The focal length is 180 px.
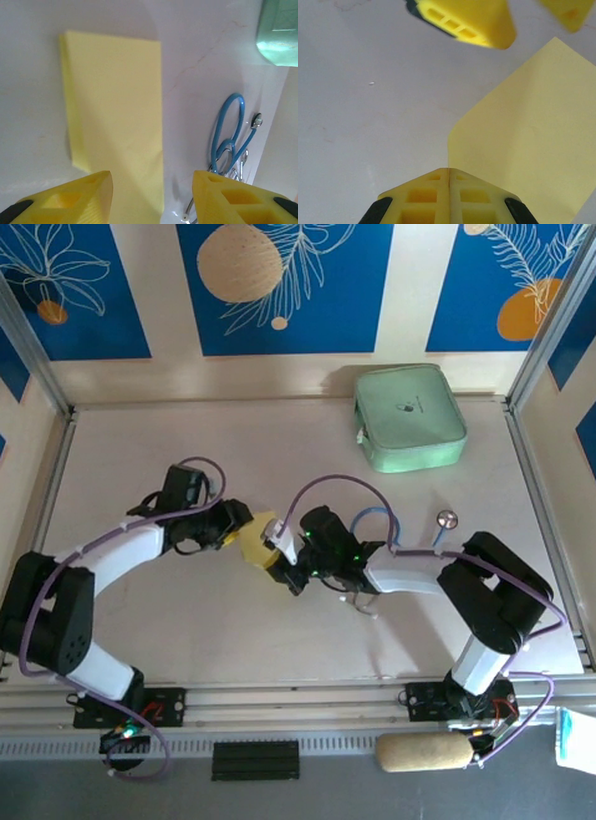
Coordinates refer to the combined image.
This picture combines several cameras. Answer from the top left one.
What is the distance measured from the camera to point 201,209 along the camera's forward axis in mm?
80

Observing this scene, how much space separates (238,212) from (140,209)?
0.624 ft

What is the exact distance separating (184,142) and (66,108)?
0.559 ft

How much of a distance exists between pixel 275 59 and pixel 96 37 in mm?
411

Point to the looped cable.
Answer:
(226, 133)

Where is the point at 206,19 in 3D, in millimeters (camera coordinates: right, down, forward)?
(71, -114, 226)

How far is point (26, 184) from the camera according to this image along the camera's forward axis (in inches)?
4.99

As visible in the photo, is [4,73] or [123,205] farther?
[123,205]

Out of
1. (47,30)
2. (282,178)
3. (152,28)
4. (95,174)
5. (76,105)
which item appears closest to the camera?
(95,174)

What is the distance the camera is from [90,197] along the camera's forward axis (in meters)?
0.07

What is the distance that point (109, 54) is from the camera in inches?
5.81

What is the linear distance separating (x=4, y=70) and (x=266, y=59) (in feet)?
1.59

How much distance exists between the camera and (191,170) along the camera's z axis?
29.1 centimetres

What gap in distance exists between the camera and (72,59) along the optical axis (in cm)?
12.9

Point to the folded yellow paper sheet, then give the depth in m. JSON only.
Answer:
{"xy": [117, 107], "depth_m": 0.164}

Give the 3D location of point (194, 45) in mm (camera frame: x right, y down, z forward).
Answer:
(55, -80, 221)

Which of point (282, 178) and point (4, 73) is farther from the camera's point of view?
point (282, 178)

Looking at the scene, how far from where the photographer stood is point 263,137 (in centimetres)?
57.6

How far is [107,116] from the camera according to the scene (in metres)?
0.16
